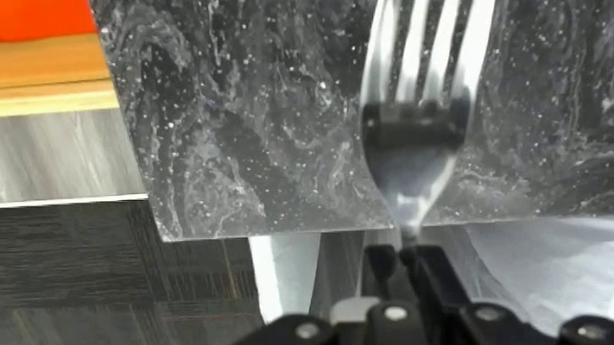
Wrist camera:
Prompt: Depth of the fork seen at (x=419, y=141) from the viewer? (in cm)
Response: ~17 cm.

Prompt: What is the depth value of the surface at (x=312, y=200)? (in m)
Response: ~0.36 m.

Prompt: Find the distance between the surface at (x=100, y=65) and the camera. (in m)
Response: ~0.42 m.

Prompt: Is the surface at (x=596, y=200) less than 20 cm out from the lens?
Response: No.

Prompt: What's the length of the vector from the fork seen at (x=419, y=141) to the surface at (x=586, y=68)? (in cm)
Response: ~18 cm.

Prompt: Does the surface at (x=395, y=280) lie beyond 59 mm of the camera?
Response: Yes.

